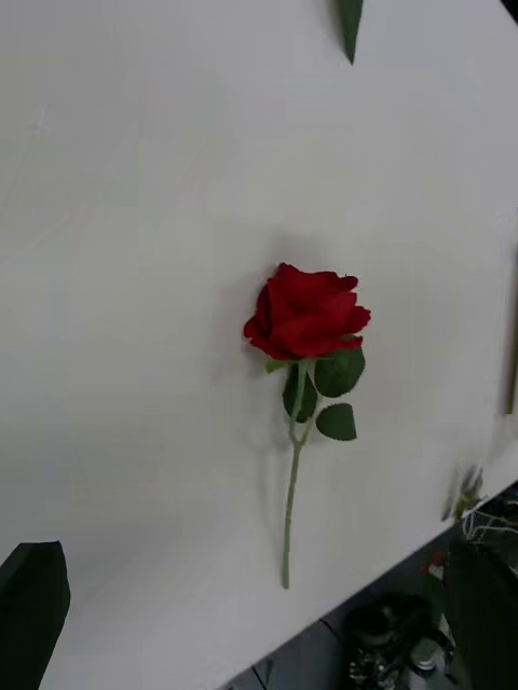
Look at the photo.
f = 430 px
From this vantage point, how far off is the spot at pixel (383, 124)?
39.2 centimeters

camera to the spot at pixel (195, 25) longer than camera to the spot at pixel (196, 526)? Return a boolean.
false

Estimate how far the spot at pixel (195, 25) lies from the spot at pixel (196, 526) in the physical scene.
34.5 centimeters

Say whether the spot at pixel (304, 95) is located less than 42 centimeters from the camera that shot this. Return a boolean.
true

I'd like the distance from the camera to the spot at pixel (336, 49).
33.6 centimeters

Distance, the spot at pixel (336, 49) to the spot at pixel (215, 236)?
19.2 centimeters

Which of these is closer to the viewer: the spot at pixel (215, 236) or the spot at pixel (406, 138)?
the spot at pixel (215, 236)

